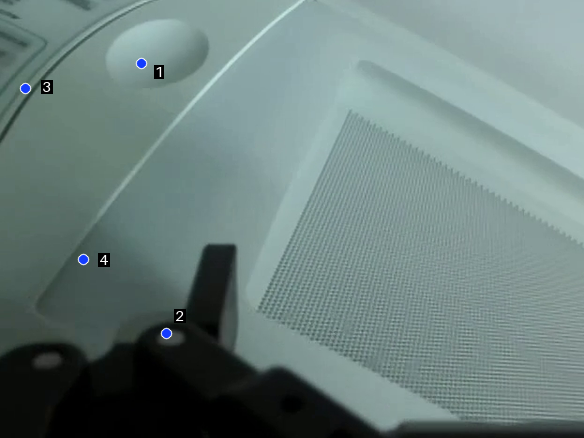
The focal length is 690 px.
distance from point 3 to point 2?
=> 12.2 centimeters.
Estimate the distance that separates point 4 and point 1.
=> 9.7 centimeters.
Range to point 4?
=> 16.7 centimeters.
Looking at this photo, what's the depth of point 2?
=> 11.7 centimeters.
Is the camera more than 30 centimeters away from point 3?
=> No.
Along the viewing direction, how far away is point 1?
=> 24.0 centimeters.
